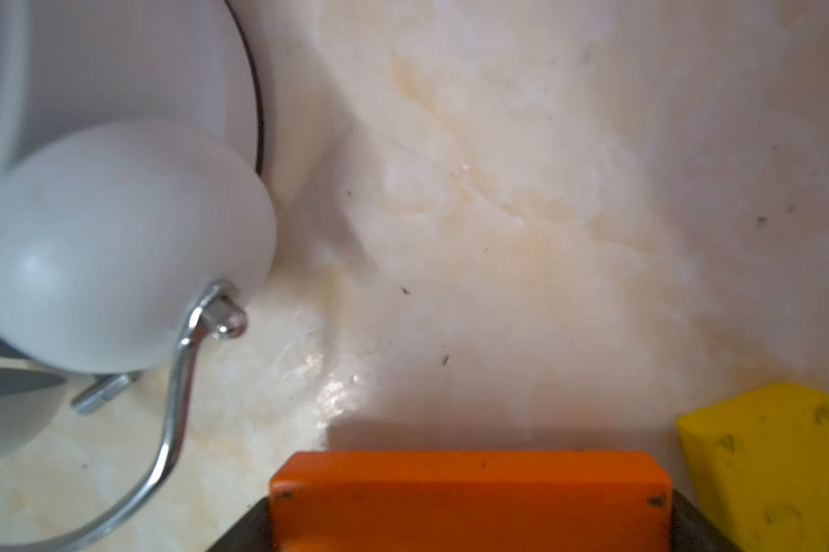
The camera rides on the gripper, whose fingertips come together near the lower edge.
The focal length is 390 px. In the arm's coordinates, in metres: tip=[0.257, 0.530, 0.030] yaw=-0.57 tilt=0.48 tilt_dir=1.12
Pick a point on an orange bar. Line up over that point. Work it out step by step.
Orange bar: at (468, 538)
Going straight down, the gripper lands at: (455, 526)
Gap right in the image ≈ 0.004 m
Gap up in the image ≈ 0.003 m
Image right, in the arm's axes = (cos(yaw), sin(yaw)) = (cos(-0.57), sin(-0.57)) = (0.842, -0.540)
Image up, in the arm's axes = (-sin(yaw), cos(yaw)) = (0.540, 0.842)
Move = gap right × image right + gap up × image up = 0.004 × (0.842, -0.540) + 0.003 × (0.540, 0.842) = (0.005, 0.000) m
Target = tip + move = (0.257, 0.530) + (0.005, 0.000) = (0.262, 0.530) m
Distance to move = √(0.005² + 0.000²) = 0.005 m
Lined up already (within 0.02 m)? 0.005 < 0.02, so yes
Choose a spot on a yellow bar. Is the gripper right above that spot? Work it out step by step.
Yellow bar: at (779, 502)
Going straight down, the gripper lands at: (455, 526)
Gap right in the image ≈ 0.073 m
Gap up in the image ≈ 0.010 m
Image right, in the arm's axes = (cos(yaw), sin(yaw)) = (cos(-0.57), sin(-0.57)) = (0.842, -0.540)
Image up, in the arm's axes = (-sin(yaw), cos(yaw)) = (0.540, 0.842)
Move = gap right × image right + gap up × image up = 0.073 × (0.842, -0.540) + 0.010 × (0.540, 0.842) = (0.067, -0.031) m
Target = tip + move = (0.257, 0.530) + (0.067, -0.031) = (0.324, 0.499) m
Distance to move = √(0.067² + (-0.031)²) = 0.074 m
Lined up (within 0.02 m)? 0.074 ≥ 0.02, so no
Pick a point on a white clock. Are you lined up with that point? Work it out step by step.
White clock: at (109, 232)
Going straight down, the gripper lands at: (455, 526)
Gap right in the image ≈ -0.051 m
Gap up in the image ≈ 0.060 m
Image right, in the arm's axes = (cos(yaw), sin(yaw)) = (cos(-0.57), sin(-0.57)) = (0.842, -0.540)
Image up, in the arm's axes = (-sin(yaw), cos(yaw)) = (0.540, 0.842)
Move = gap right × image right + gap up × image up = -0.051 × (0.842, -0.540) + 0.060 × (0.540, 0.842) = (-0.011, 0.078) m
Target = tip + move = (0.257, 0.530) + (-0.011, 0.078) = (0.246, 0.608) m
Distance to move = √((-0.011)² + 0.078²) = 0.079 m
Lined up (within 0.02 m)? 0.079 ≥ 0.02, so no
